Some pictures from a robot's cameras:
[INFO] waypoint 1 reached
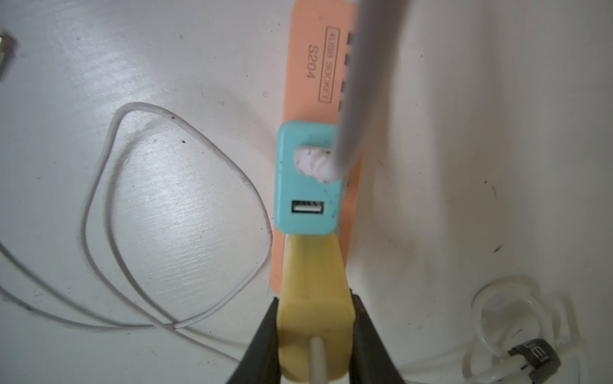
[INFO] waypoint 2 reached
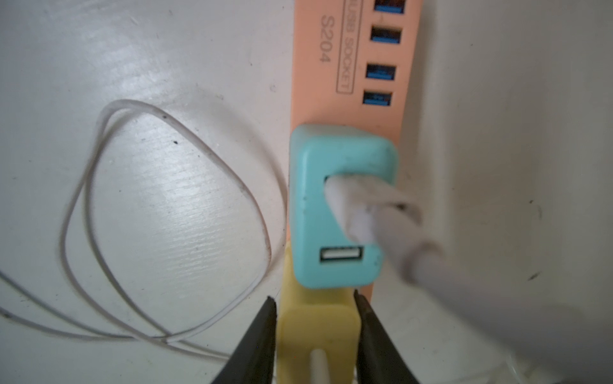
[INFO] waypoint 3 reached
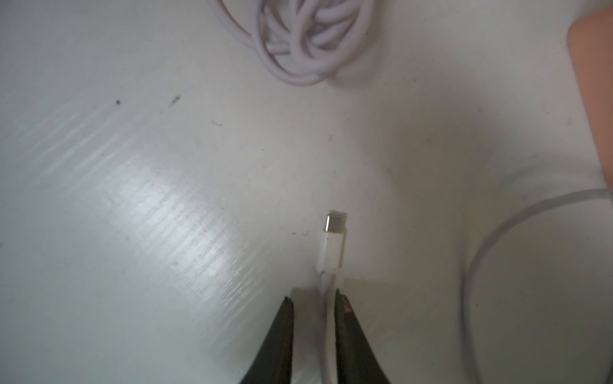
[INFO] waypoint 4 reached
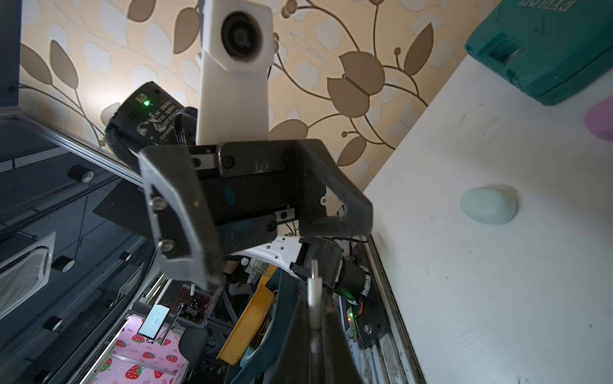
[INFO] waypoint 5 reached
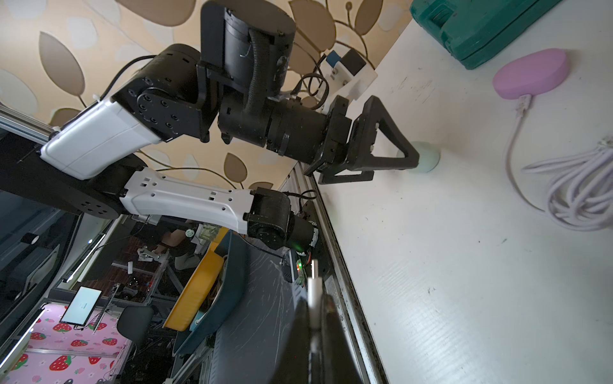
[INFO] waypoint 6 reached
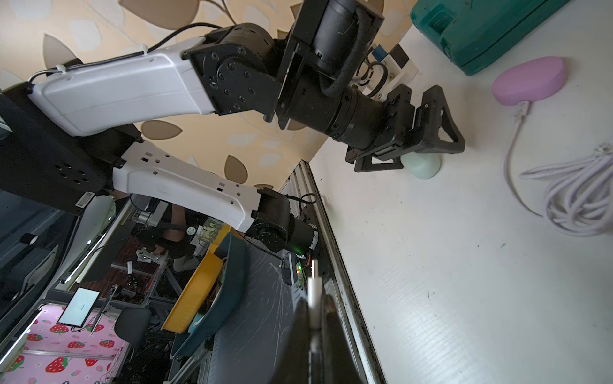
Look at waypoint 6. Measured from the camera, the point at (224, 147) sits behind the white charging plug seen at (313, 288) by 21 inches.
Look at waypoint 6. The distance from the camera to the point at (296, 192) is 24 inches.
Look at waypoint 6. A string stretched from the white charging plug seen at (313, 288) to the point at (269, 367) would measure 16 inches.
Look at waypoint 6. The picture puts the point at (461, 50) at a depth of 12 inches.
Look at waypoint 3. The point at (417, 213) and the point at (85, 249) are 6 inches apart.
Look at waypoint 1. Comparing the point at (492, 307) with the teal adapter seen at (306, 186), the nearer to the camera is the teal adapter seen at (306, 186).
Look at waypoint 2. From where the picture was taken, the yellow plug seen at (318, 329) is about 3 inches away.
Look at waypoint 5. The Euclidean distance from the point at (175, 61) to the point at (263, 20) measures 4 inches.
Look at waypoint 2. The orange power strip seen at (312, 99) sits 4 inches from the camera.
